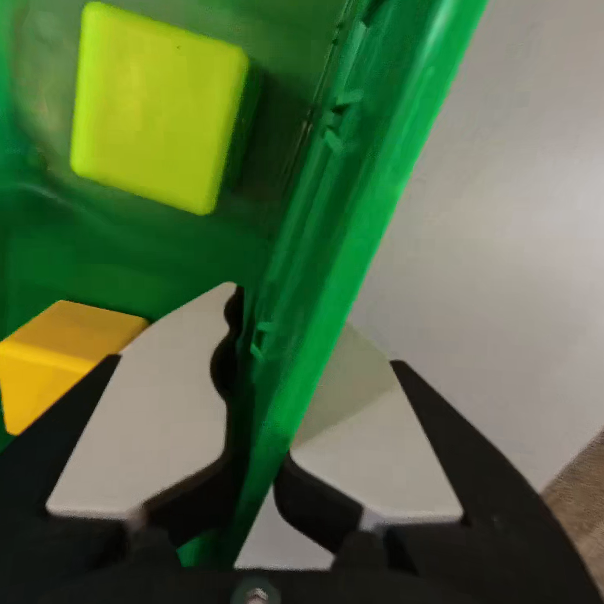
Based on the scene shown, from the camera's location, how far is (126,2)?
13.0 cm

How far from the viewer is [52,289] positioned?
16.9cm

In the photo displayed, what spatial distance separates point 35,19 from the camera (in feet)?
0.434

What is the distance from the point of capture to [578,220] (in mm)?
157

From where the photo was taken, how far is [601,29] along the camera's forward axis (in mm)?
136

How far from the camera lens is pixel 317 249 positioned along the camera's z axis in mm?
79

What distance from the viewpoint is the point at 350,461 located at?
74 millimetres

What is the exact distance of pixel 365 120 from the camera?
7.3 centimetres

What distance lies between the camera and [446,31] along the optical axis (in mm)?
57
